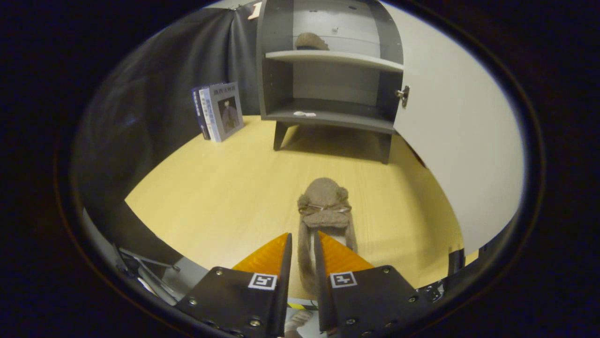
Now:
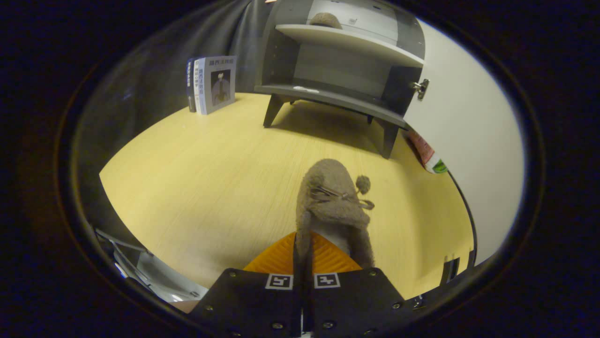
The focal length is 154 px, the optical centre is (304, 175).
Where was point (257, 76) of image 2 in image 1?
[260, 105]
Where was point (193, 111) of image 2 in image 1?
[207, 139]
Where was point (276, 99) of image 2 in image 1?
[281, 125]
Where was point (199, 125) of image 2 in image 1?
[216, 153]
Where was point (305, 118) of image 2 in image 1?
[309, 137]
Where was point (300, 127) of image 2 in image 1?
[306, 146]
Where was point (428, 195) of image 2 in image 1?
[428, 194]
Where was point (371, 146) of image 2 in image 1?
[370, 154]
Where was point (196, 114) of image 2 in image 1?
[211, 142]
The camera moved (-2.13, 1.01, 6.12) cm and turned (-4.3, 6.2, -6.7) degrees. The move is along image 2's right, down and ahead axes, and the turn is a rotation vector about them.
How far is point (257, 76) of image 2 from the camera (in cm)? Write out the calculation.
In image 1: (260, 105)
Lens distortion: too large to triangulate
Depth by eye ≈ 25.6 cm
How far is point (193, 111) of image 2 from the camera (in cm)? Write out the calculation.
In image 1: (207, 139)
Lens distortion: too large to triangulate
Depth by eye ≈ 40.7 cm
